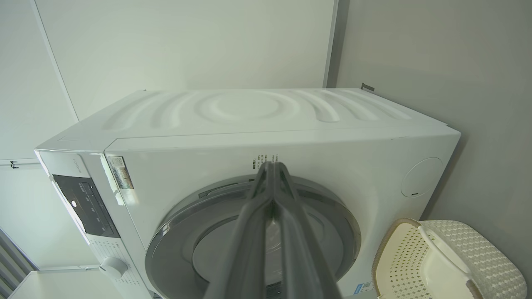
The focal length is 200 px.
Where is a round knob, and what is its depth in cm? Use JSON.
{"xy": [112, 266], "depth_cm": 38.7}
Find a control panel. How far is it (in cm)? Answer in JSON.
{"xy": [85, 203], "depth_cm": 33.0}
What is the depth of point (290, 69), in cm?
84.7
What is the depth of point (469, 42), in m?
0.399
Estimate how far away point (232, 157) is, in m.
0.329
